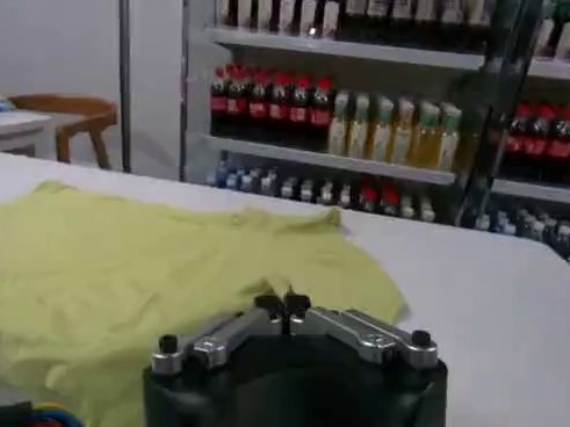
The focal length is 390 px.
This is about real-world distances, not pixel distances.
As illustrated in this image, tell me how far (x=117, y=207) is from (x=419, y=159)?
1.043m

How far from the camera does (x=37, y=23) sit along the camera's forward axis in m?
1.989

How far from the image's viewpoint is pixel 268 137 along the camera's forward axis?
138.4cm

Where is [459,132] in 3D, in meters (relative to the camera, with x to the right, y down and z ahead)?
(0.567, -0.262, 1.272)

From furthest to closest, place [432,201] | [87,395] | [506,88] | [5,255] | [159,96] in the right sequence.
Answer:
[159,96] → [432,201] → [506,88] → [5,255] → [87,395]

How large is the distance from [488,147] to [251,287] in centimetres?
103.2

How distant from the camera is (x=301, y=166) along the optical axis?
157.3cm

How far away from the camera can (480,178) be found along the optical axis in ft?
3.879

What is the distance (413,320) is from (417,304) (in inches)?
1.31

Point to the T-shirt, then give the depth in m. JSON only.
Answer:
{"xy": [72, 267], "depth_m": 0.385}

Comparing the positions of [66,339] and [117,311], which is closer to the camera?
[66,339]

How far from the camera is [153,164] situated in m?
2.105

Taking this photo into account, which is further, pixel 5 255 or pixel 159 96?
pixel 159 96

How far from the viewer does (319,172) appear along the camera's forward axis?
1581 millimetres

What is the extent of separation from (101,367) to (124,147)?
6.718ft

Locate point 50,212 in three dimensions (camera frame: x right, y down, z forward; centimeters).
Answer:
(-31.0, -0.1, 49.4)

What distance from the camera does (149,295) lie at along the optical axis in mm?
354

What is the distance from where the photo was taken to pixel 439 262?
49.4cm
